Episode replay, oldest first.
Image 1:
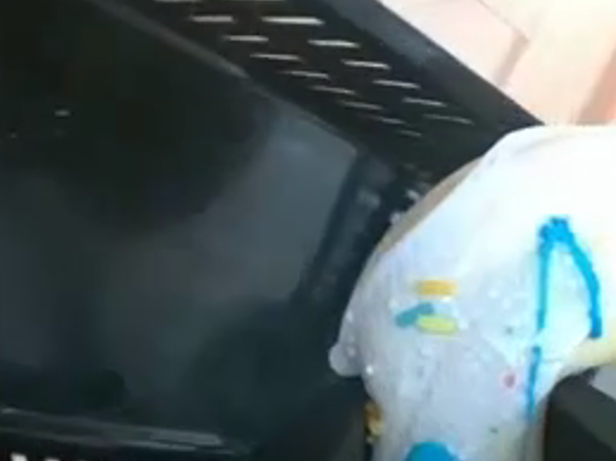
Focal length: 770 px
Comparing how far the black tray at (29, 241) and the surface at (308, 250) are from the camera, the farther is the surface at (308, 250).
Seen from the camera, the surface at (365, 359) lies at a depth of 4 inches.
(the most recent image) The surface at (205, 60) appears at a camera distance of 6 inches.
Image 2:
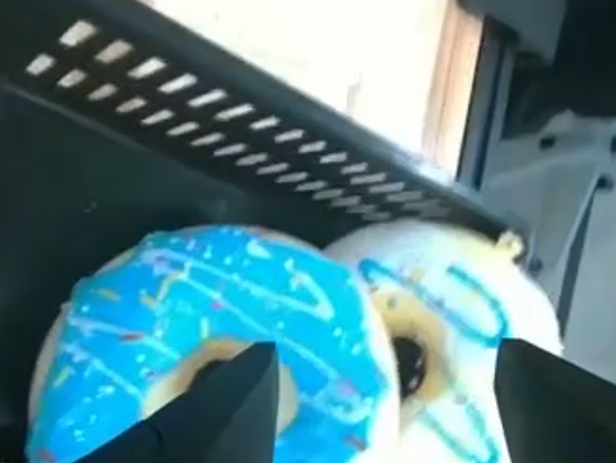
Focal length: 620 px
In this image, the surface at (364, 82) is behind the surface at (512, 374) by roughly 4 inches.
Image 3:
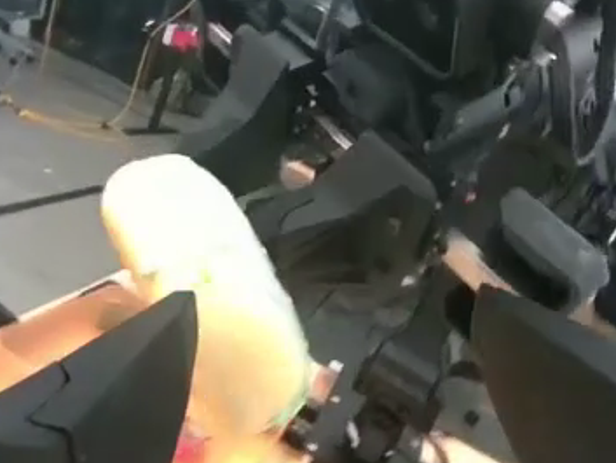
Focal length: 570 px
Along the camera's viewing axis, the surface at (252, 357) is 6 inches out.
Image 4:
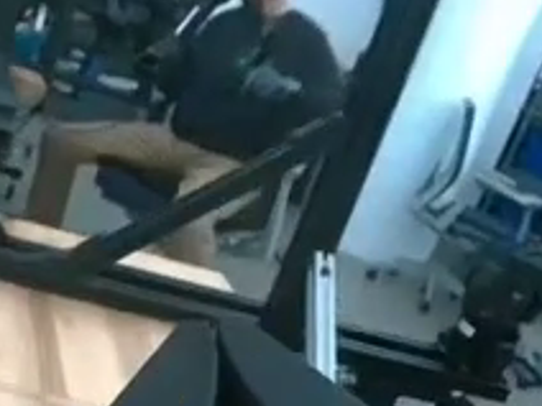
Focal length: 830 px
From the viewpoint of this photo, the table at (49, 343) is 26 inches away.
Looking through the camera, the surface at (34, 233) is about 35 inches away.
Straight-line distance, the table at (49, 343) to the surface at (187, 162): 79 inches.
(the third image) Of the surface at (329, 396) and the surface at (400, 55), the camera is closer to the surface at (400, 55).
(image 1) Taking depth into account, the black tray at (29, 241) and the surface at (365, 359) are 3 inches apart.
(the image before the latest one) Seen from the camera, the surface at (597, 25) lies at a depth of 8 inches.
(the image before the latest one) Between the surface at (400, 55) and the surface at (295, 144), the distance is 2 inches.
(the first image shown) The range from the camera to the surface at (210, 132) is 6 inches.
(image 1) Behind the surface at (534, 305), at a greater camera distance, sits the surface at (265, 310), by 4 inches.
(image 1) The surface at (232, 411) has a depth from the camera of 8 inches.
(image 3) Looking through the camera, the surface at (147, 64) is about 201 inches away.
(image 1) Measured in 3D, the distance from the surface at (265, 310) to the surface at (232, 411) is 1 inch.
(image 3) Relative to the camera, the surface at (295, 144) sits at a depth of 9 inches.
